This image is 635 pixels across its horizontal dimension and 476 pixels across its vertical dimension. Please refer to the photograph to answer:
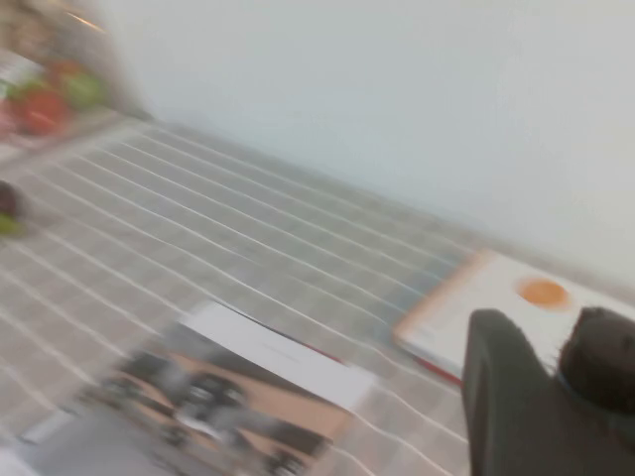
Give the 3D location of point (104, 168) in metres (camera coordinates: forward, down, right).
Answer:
(0.927, -0.118, -0.315)

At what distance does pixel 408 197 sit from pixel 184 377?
1.361 feet

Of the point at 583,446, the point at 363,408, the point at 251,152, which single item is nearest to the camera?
the point at 583,446

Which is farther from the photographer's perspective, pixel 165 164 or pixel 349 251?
pixel 165 164

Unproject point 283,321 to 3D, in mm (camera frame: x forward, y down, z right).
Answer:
(627, 81, -28)

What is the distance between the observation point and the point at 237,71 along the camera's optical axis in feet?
2.92

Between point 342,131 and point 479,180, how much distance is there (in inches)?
8.03

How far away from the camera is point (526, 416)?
2.98 inches

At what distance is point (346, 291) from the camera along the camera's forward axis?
26.65 inches

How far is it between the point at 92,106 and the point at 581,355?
44.29 inches

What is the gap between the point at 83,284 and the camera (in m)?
0.67

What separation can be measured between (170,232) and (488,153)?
405 millimetres

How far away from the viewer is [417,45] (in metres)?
0.68

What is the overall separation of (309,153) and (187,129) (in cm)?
28.3

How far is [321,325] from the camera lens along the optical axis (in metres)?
0.62

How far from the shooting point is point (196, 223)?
79.4 cm

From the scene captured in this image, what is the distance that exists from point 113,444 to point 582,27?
55.3 cm

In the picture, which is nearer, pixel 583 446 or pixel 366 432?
pixel 583 446

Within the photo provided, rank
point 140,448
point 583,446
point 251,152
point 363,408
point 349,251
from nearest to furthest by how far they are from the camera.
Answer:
point 583,446 → point 140,448 → point 363,408 → point 349,251 → point 251,152

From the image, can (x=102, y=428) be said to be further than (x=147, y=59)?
No

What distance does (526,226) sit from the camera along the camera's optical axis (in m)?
0.73

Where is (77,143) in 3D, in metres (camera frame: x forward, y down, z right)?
(1.003, -0.169, -0.384)

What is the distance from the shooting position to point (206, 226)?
787 mm
